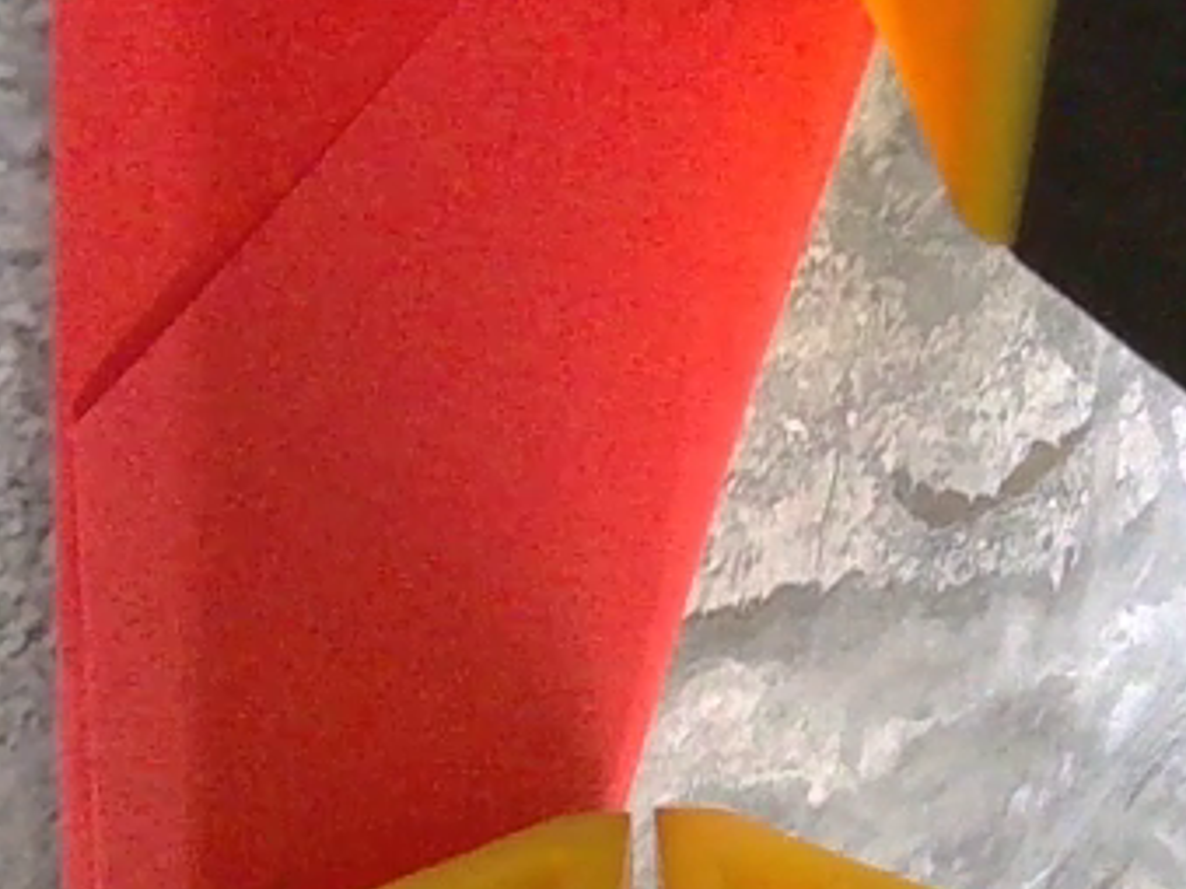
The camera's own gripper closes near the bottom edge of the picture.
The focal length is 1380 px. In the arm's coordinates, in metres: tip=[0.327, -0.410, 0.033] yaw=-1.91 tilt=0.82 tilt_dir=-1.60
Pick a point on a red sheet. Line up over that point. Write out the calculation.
Red sheet: pixel (467, 33)
Going straight down, the gripper lands at: (525, 821)
Gap right in the picture ≈ -0.005 m
Gap up in the picture ≈ 0.056 m
Picture right, in the arm's axes = (cos(yaw), sin(yaw)) = (cos(-1.91), sin(-1.91)) = (-0.333, -0.943)
Picture up, in the arm's axes = (-sin(yaw), cos(yaw)) = (0.943, -0.333)
Move = gap right * picture right + gap up * picture up = -0.005 * (-0.333, -0.943) + 0.056 * (0.943, -0.333) = (0.054, -0.014) m
Goal = tip + move = (0.327, -0.410) + (0.054, -0.014) = (0.381, -0.424) m
Length of the move = sqrt(0.054^2 + (-0.014)^2) = 0.056 m
Lined up before moving (within 0.02 m)? 0.056 >= 0.02, so no
